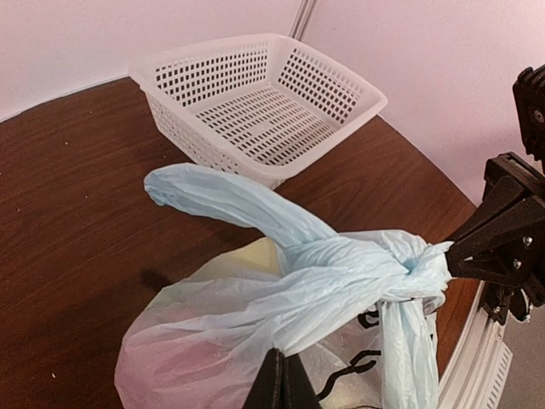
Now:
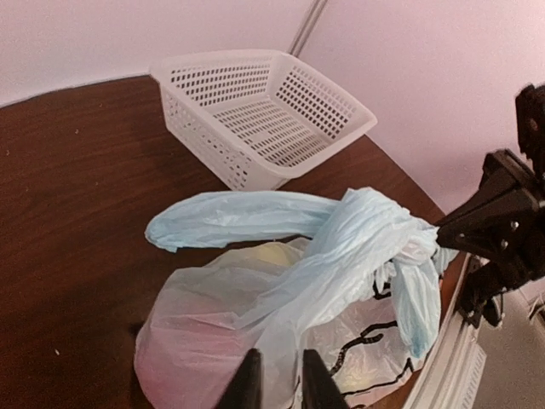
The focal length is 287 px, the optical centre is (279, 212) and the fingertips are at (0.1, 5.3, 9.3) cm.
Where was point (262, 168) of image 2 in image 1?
[251, 170]
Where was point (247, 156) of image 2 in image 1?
[234, 158]
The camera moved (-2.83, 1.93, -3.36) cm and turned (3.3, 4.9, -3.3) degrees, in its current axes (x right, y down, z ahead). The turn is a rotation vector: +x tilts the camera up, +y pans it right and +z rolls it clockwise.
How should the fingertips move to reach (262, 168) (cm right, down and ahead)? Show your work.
In image 1: (251, 170)
Lens distortion: small
Corrected for the turn = (251, 170) rotated by (-3.3, -4.9, 3.3) degrees = (228, 184)
Parallax in x = 228 - 262 = -34 px
Pixels from centre = 228 - 279 = -51 px
Depth = (focal length * move right - pixels from centre * move ahead) / parallax = (287 * (-2.83) - (-51) * (-3.36)) / (-34) = (-812.21 - 171.36) / (-34) = -983.57 / (-34) = 28.9 cm
Right of the camera = (x - centre x) * depth / focal length = (262 - 279) * 28.9 / 287 = -1.7 cm
Down from the camera = (y - centre y) * depth / focal length = (168 - 212) * 28.9 / 287 = -4.4 cm
From the fingertips = (right, down, depth) - fingertips = (-1.7, -4.4, 28.9) - (0.1, 5.3, 9.3) = (-1.8, -9.7, 19.6) cm
Between the fingers? no
